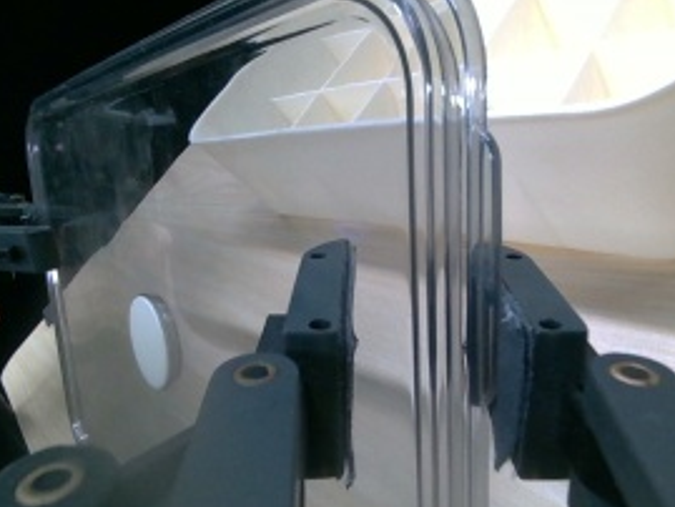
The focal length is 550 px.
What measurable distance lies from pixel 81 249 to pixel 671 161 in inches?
10.77

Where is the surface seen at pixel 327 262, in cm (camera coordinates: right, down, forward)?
(-0.2, 0.2, 10.7)

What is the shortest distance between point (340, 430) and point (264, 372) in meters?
0.015

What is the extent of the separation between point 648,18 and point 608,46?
0.146 ft

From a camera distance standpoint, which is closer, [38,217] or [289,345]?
[289,345]

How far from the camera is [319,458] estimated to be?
80mm

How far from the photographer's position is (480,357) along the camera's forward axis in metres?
0.091

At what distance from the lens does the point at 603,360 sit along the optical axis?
7.4 cm

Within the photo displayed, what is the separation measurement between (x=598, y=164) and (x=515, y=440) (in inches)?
4.00

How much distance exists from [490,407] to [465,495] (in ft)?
0.064

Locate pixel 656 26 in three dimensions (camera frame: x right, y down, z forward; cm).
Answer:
(13.5, -9.7, 22.4)

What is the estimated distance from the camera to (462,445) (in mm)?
94

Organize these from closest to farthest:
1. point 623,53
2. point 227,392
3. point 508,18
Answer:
point 227,392 < point 623,53 < point 508,18

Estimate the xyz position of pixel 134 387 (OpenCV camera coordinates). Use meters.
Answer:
(-0.105, 0.070, 0.288)

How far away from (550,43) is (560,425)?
24.7cm

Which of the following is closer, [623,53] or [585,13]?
[623,53]

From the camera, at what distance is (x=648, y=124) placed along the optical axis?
0.134 metres

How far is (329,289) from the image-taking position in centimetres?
9.1

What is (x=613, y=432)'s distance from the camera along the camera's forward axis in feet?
0.205

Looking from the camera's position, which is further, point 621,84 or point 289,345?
point 621,84

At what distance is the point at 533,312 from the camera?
0.262 feet

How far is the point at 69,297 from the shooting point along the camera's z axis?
306 millimetres

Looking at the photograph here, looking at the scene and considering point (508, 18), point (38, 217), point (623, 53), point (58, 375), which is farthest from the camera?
point (58, 375)
